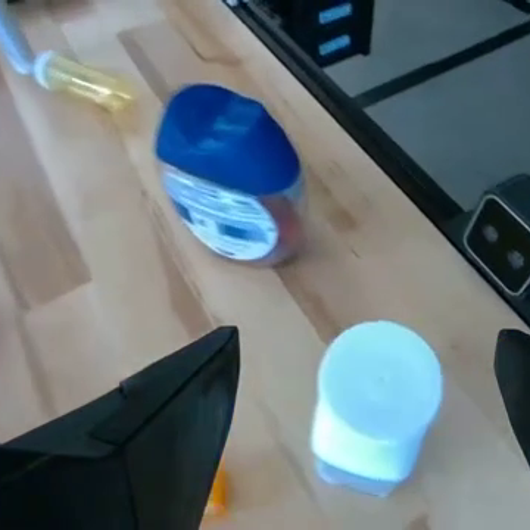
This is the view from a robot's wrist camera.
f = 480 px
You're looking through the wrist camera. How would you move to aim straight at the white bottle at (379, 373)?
0.4 cm right and 2.7 cm down in the gripper frame.
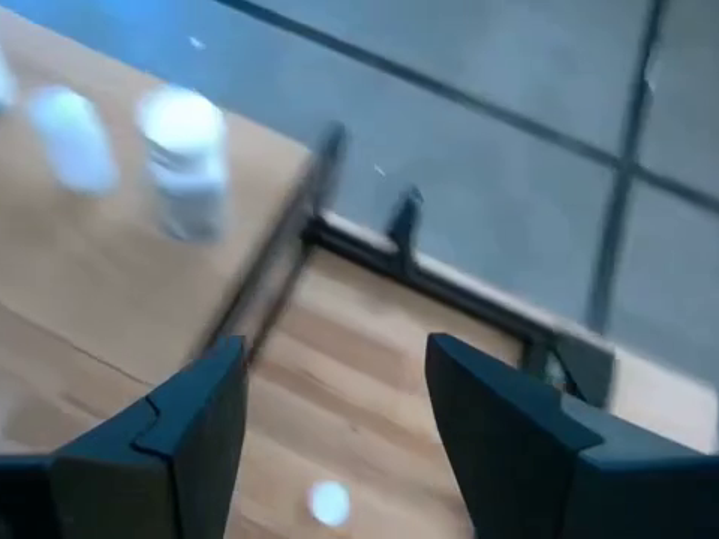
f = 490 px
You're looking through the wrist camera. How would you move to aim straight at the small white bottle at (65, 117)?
14.0 cm left and 4.2 cm up in the gripper frame.
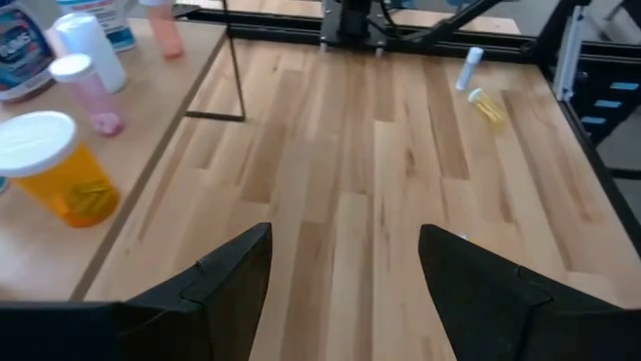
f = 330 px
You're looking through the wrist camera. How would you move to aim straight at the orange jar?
15.7 cm left and 0.6 cm up in the gripper frame.
